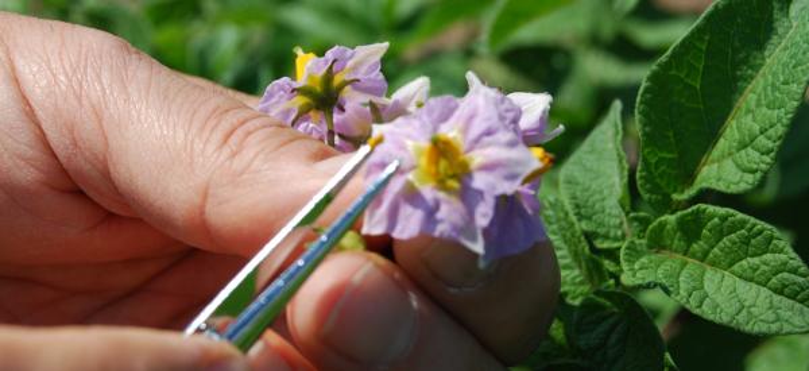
Query: Estimate depth: the metal tweezers. In mm, please.
Result: 260
Query: Estimate depth: the green leaf located at x=599, y=182. In mm, please.
Result: 323
Query: Estimate depth: the flower cluster located at x=429, y=146. In mm, please.
Result: 254
Query: Estimate depth: the veined leaf located at x=724, y=269. In mm, please.
Result: 289
